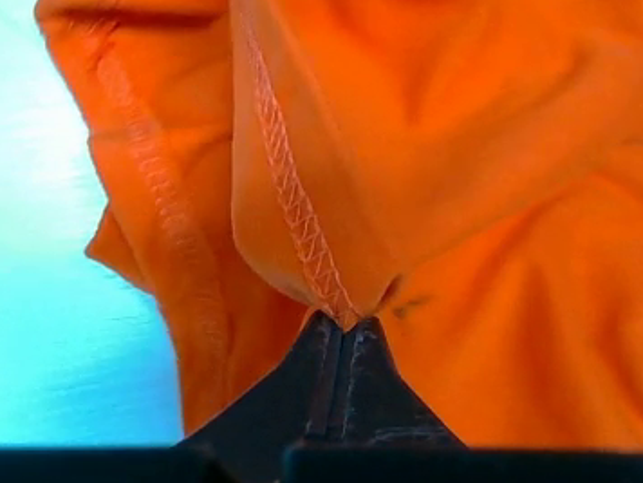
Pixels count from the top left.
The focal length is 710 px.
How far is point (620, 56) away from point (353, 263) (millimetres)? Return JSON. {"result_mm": 121}
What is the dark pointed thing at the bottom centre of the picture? It's the tip of my gripper.
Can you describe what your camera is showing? My dark gripper is at a fold of orange fabric with a zigzag-stitched seam, and a shiny light-blue surface shows on the left.
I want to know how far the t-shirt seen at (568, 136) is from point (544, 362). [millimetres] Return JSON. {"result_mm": 73}
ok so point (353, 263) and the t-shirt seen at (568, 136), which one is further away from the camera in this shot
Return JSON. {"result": "t-shirt seen at (568, 136)"}
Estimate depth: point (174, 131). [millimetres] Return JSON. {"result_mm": 224}
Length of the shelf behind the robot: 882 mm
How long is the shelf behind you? The shelf behind me is 882 mm long.
